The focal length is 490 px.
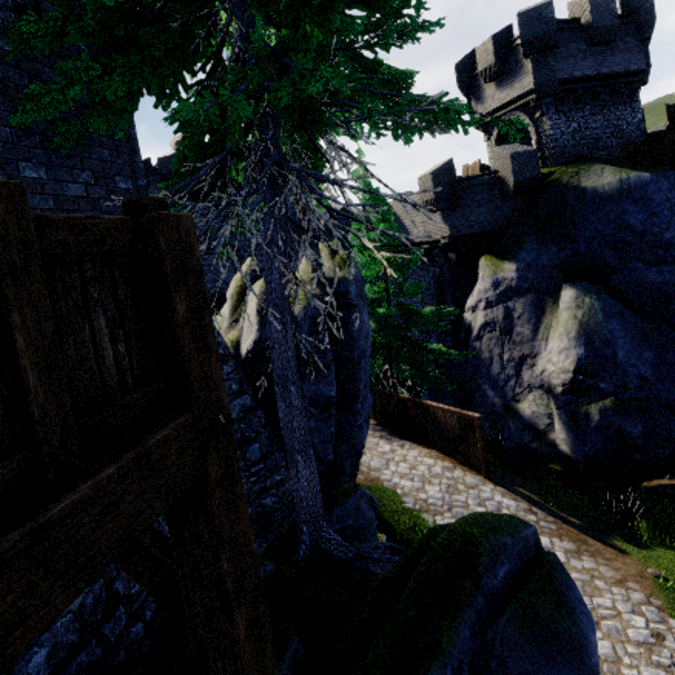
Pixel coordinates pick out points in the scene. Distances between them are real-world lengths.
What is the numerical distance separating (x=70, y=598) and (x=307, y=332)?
7404 millimetres

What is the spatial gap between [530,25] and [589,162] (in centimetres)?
636

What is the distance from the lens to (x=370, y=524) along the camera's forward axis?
6.10m

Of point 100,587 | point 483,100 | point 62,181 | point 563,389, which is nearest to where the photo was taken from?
point 100,587

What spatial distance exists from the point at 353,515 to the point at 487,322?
16.7 m

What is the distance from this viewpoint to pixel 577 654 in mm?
4160

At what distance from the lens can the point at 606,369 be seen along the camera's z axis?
17.9m

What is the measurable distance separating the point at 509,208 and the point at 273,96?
20.2 metres

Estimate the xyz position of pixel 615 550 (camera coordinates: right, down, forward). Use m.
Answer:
(6.71, 5.11, 13.36)

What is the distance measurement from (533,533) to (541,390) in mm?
15583

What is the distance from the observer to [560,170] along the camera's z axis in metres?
22.1

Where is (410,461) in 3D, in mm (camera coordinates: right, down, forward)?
(2261, 3871, 16614)

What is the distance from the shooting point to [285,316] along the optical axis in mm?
5117

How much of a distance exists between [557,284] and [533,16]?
453 inches

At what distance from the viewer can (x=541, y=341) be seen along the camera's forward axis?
64.5 feet

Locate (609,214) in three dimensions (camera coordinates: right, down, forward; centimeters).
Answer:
(1059, -495, 2007)

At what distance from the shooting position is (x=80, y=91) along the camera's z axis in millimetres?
4690

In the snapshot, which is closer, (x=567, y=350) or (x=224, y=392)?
(x=224, y=392)

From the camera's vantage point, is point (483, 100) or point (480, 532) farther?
point (483, 100)

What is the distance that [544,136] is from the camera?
22.6 meters

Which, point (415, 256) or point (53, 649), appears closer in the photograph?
point (53, 649)

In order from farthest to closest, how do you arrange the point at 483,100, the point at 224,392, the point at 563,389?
the point at 483,100, the point at 563,389, the point at 224,392

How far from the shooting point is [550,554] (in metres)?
4.79
